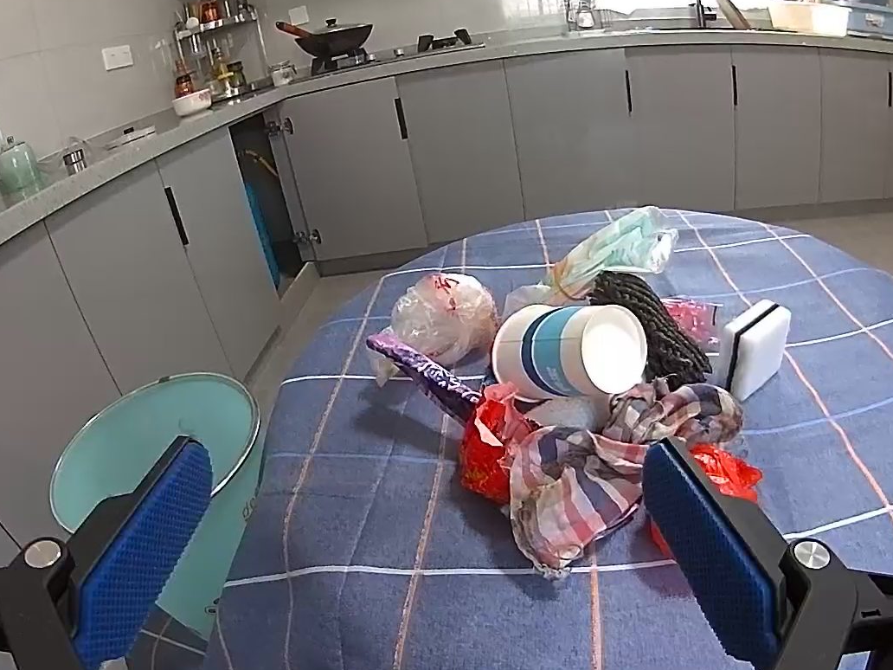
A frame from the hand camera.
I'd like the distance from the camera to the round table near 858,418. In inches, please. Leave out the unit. 10.5
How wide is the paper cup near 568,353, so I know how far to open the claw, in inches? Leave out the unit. 2.1
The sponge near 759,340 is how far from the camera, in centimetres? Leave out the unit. 30.2
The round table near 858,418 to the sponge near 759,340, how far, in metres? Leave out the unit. 0.099
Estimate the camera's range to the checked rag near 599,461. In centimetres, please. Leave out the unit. 27.5
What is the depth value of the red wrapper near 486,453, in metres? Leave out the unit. 0.280
